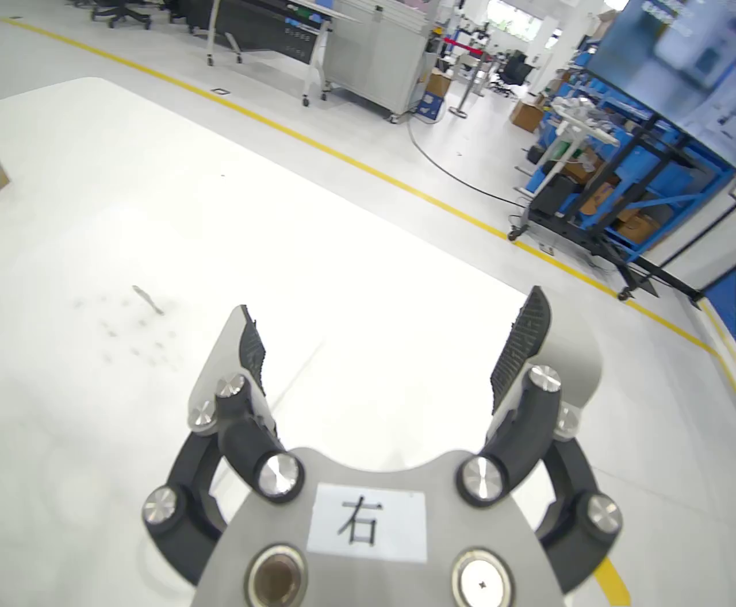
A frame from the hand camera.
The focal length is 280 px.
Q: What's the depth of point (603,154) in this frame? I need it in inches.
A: I'd say 83.7in.
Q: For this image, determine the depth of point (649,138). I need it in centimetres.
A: I'd say 155.5cm.
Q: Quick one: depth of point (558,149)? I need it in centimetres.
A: Depth: 273.8cm.
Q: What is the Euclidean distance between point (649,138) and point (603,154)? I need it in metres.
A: Best guess: 0.616m.
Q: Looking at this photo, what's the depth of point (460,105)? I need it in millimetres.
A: The depth is 3731mm.
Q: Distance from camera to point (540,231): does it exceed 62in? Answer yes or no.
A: yes
